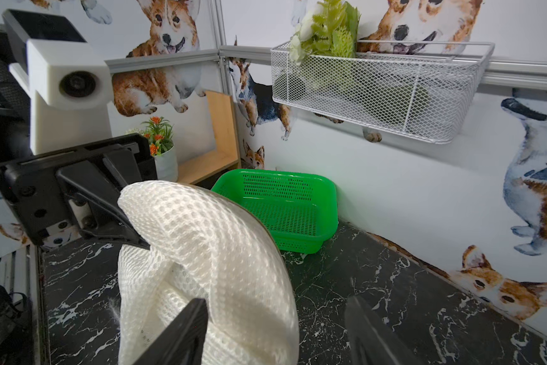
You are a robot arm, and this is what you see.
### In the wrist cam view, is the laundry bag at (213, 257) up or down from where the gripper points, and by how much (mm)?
6 up

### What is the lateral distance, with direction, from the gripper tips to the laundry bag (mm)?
35 to the left

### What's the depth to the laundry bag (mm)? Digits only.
113

